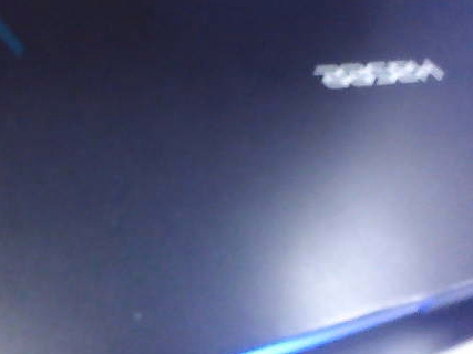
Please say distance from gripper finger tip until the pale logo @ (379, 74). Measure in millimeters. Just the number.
197
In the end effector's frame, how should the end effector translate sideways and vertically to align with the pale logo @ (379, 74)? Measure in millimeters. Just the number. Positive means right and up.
(105, -25)
